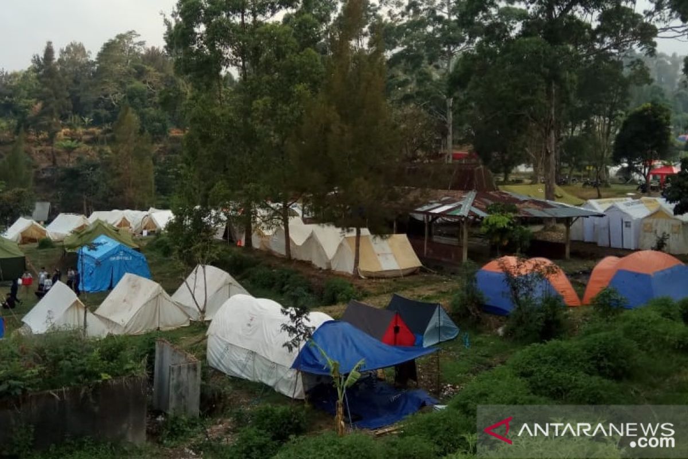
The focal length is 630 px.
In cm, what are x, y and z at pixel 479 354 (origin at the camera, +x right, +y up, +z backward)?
(278, -257, -1291)

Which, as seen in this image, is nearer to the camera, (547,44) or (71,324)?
(71,324)

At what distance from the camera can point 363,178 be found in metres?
18.5

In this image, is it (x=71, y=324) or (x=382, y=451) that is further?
(x=71, y=324)

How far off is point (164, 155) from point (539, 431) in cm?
5703

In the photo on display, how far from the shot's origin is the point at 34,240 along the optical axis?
115ft

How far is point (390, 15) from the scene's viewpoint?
143ft

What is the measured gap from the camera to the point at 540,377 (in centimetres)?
851

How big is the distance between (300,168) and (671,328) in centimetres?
1176

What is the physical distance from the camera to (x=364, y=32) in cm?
2080

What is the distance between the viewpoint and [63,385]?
8.20m

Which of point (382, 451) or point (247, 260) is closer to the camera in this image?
point (382, 451)

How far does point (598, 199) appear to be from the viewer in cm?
2692

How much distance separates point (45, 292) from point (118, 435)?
43.5 feet

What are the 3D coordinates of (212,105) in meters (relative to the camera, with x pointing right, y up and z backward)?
(-5.05, 4.77, -24.06)

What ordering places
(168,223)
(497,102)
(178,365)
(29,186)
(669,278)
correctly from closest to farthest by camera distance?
(178,365)
(669,278)
(168,223)
(497,102)
(29,186)

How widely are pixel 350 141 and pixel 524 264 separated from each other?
22.1 ft

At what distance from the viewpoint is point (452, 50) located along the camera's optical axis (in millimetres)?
41156

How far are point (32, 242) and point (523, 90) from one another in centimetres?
2714

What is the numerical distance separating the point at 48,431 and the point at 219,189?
46.8 ft

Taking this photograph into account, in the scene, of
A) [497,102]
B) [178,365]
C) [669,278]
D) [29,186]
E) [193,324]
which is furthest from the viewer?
[29,186]

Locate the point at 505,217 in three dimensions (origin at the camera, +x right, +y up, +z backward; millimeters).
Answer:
(5074, 388, -19703)

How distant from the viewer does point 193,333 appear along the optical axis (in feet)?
54.0
